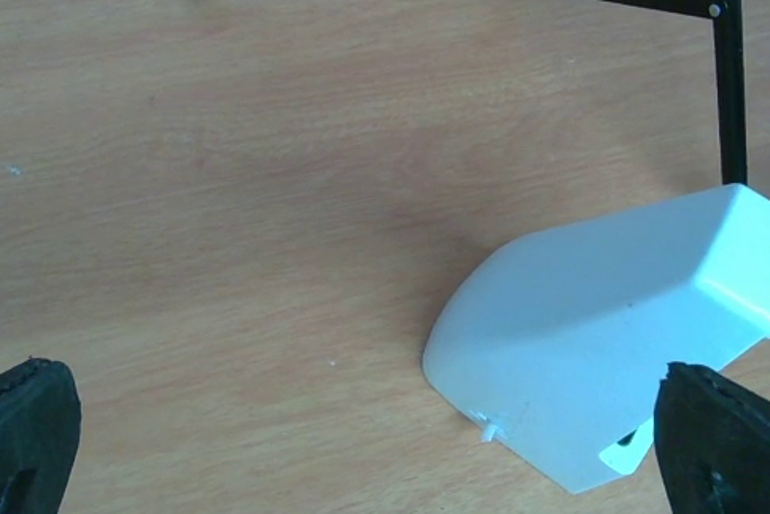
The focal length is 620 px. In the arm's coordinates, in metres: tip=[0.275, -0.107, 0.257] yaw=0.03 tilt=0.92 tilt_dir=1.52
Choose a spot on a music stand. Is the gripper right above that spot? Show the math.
Music stand: pixel (719, 7)
Where the gripper would land: (316, 461)
Gap right in the image ≈ 0.188 m
Gap up in the image ≈ 0.204 m
Image right, in the arm's axes = (cos(yaw), sin(yaw)) = (cos(0.03), sin(0.03)) = (1.000, 0.030)
Image up, in the arm's axes = (-sin(yaw), cos(yaw)) = (-0.030, 1.000)
Move = gap right * image right + gap up * image up = 0.188 * (1.000, 0.030) + 0.204 * (-0.030, 1.000) = (0.182, 0.210) m
Target = tip + move = (0.275, -0.107) + (0.182, 0.210) = (0.457, 0.103) m
Distance to move = sqrt(0.182^2 + 0.210^2) = 0.278 m
Lined up (within 0.02 m)? 0.278 >= 0.02, so no
